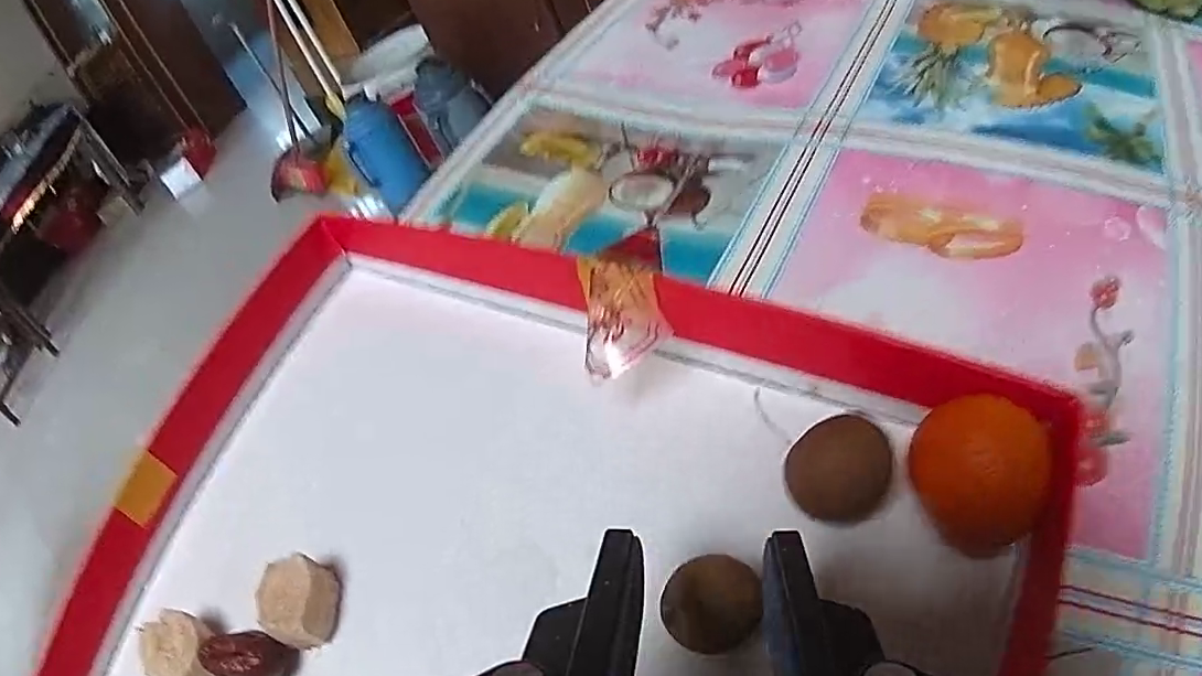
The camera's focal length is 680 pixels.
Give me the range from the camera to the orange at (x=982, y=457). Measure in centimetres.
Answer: 12.9 cm
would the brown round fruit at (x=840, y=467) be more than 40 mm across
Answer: No
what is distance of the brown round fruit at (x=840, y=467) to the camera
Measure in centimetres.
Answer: 14.5 cm
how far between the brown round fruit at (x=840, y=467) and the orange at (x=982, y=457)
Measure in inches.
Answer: 1.2 in
